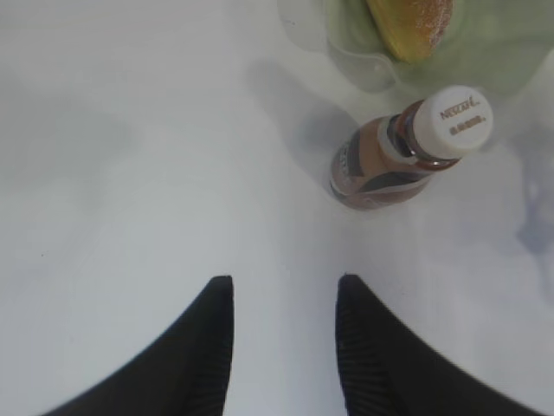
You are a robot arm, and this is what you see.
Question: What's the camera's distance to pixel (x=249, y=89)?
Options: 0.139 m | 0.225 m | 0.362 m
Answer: 0.362 m

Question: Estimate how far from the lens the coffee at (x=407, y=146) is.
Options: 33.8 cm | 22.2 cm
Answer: 22.2 cm

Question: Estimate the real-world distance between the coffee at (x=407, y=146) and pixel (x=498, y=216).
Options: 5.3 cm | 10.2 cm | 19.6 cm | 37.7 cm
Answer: 19.6 cm

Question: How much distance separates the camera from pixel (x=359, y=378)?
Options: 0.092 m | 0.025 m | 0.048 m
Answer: 0.092 m

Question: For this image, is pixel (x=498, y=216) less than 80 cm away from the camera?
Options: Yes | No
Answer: Yes

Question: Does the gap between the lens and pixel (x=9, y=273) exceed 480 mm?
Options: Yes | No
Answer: No

